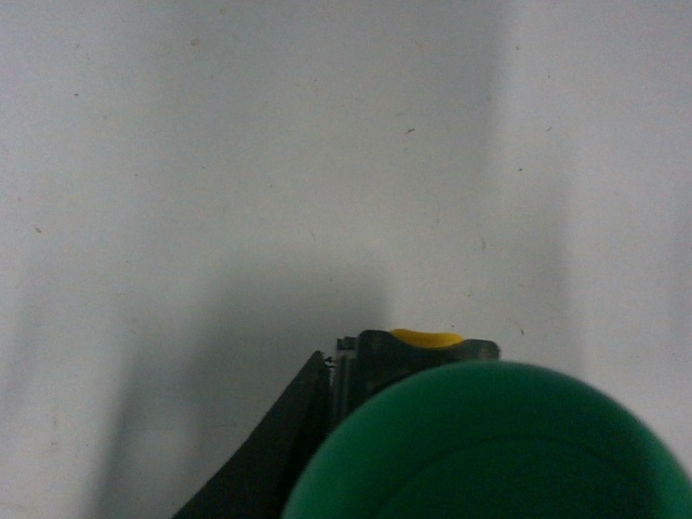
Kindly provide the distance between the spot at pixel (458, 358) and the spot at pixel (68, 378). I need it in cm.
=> 9 cm.
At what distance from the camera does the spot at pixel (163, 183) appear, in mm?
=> 114 mm.
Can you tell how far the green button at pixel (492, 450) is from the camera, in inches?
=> 2 in.
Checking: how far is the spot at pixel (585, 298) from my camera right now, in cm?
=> 12 cm.
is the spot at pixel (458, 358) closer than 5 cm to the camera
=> No.
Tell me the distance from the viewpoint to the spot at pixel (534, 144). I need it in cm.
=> 13 cm.
